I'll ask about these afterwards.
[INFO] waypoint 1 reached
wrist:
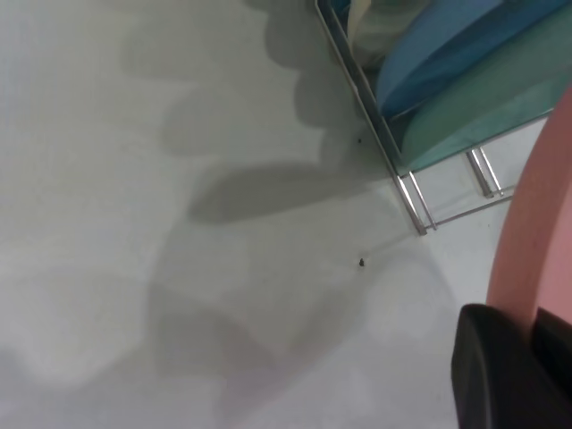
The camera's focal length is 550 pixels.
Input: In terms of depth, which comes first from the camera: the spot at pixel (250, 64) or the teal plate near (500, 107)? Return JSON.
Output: {"estimate": "teal plate near (500, 107)"}
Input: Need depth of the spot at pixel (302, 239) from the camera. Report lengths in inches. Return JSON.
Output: {"estimate_in": 11.8}
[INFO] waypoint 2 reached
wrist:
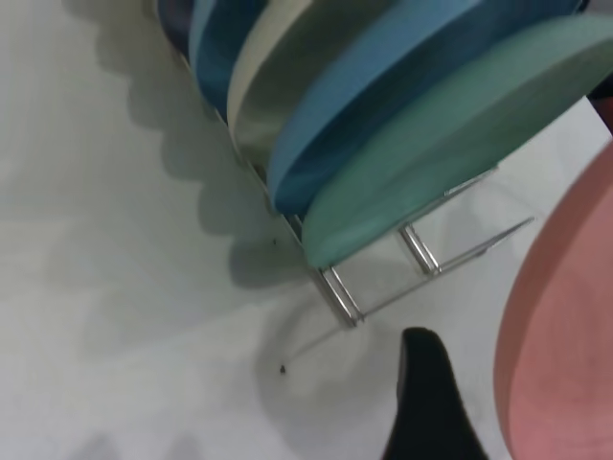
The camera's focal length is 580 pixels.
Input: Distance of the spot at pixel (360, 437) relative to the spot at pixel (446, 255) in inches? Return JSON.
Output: {"estimate_in": 6.2}
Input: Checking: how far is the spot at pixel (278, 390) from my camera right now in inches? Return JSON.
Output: {"estimate_in": 12.9}
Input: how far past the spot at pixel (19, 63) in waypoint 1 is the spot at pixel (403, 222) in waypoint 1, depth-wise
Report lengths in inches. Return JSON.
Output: {"estimate_in": 4.3}
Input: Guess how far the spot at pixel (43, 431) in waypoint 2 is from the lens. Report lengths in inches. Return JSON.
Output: {"estimate_in": 10.3}
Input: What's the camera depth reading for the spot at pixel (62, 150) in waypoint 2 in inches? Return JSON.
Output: {"estimate_in": 12.5}
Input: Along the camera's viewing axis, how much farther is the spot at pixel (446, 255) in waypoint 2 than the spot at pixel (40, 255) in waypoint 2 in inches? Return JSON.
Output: {"estimate_in": 5.8}
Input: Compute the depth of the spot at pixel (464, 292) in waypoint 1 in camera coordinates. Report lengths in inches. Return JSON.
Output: {"estimate_in": 14.3}
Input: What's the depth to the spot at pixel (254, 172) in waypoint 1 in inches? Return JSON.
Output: {"estimate_in": 11.5}
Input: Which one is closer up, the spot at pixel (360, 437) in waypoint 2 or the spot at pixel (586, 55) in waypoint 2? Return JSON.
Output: {"estimate": "spot at pixel (586, 55) in waypoint 2"}
